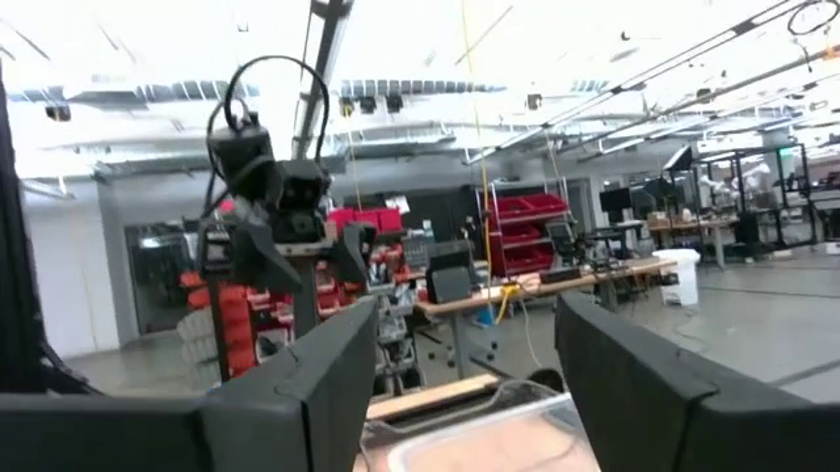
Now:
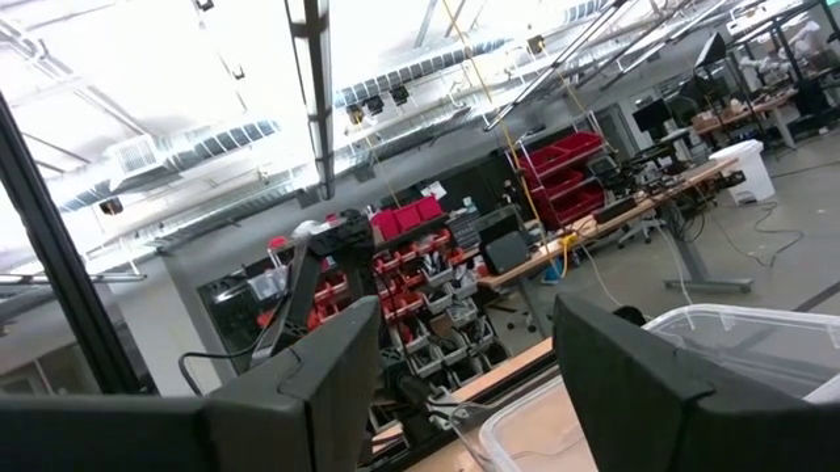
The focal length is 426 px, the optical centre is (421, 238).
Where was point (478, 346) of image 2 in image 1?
[396, 367]
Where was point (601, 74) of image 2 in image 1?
[583, 147]
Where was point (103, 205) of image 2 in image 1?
[49, 108]
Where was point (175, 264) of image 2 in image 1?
[108, 194]
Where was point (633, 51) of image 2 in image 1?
[615, 137]
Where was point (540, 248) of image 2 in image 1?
[482, 290]
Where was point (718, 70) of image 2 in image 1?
[680, 178]
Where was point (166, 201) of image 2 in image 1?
[122, 127]
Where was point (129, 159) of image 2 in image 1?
[97, 72]
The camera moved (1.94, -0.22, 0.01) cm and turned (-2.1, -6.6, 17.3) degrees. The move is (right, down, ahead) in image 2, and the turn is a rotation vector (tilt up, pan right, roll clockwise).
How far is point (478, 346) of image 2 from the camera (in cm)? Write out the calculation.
In image 1: (396, 367)
Lens distortion: small
Without the rotation = (396, 367) rotated by (2.1, 6.6, -17.3) degrees = (481, 345)
Parallax in x = 481 - 478 = 3 px, too small to triangulate
Estimated depth: about 237.2 cm
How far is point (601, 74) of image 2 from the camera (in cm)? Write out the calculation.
In image 1: (583, 147)
Lens distortion: small
Without the rotation = (583, 147) rotated by (2.1, 6.6, -17.3) degrees = (604, 71)
Parallax in x = 604 - 601 = 3 px, too small to triangulate
Estimated depth: about 503.7 cm
